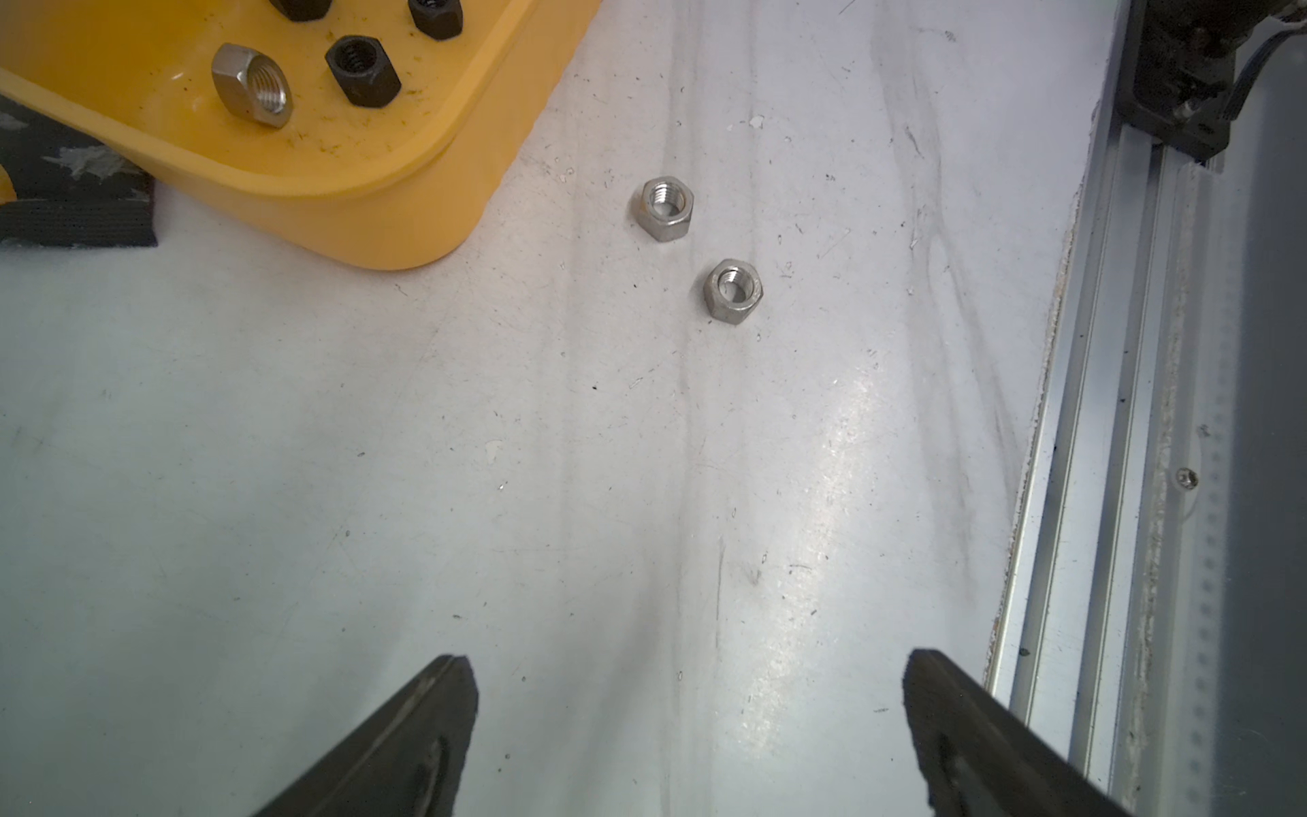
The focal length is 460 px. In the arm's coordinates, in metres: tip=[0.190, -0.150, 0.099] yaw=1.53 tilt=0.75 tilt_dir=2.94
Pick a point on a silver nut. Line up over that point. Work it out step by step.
Silver nut: at (252, 83)
Where the gripper would land: (637, 609)
Error right in the picture ≈ -0.158 m
Error up in the picture ≈ 0.187 m
Picture right, in the arm's axes = (cos(yaw), sin(yaw)) = (cos(1.53), sin(1.53)) = (0.041, 0.999)
Picture up, in the arm's axes = (-sin(yaw), cos(yaw)) = (-0.999, 0.041)
Move = error right * picture right + error up * picture up = -0.158 * (0.041, 0.999) + 0.187 * (-0.999, 0.041) = (-0.193, -0.150) m
Goal = tip + move = (0.190, -0.150) + (-0.193, -0.150) = (-0.003, -0.300) m
Length of the move = sqrt((-0.193)^2 + (-0.150)^2) = 0.244 m
Already lined up (within 0.02 m)? 0.244 >= 0.02, so no
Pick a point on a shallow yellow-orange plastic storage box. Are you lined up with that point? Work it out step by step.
Shallow yellow-orange plastic storage box: at (374, 185)
Where the gripper would land: (637, 609)
Error right in the picture ≈ -0.085 m
Error up in the picture ≈ 0.118 m
Picture right, in the arm's axes = (cos(yaw), sin(yaw)) = (cos(1.53), sin(1.53)) = (0.041, 0.999)
Picture up, in the arm's axes = (-sin(yaw), cos(yaw)) = (-0.999, 0.041)
Move = error right * picture right + error up * picture up = -0.085 * (0.041, 0.999) + 0.118 * (-0.999, 0.041) = (-0.121, -0.080) m
Goal = tip + move = (0.190, -0.150) + (-0.121, -0.080) = (0.069, -0.230) m
Length of the move = sqrt((-0.121)^2 + (-0.080)^2) = 0.145 m
Lined up (within 0.02 m)? 0.145 >= 0.02, so no
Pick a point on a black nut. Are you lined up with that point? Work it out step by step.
Black nut: at (365, 75)
Where the gripper would land: (637, 609)
Error right in the picture ≈ -0.119 m
Error up in the picture ≈ 0.198 m
Picture right, in the arm's axes = (cos(yaw), sin(yaw)) = (cos(1.53), sin(1.53)) = (0.041, 0.999)
Picture up, in the arm's axes = (-sin(yaw), cos(yaw)) = (-0.999, 0.041)
Move = error right * picture right + error up * picture up = -0.119 * (0.041, 0.999) + 0.198 * (-0.999, 0.041) = (-0.203, -0.111) m
Goal = tip + move = (0.190, -0.150) + (-0.203, -0.111) = (-0.013, -0.261) m
Length of the move = sqrt((-0.203)^2 + (-0.111)^2) = 0.231 m
Lined up (within 0.02 m)? 0.231 >= 0.02, so no
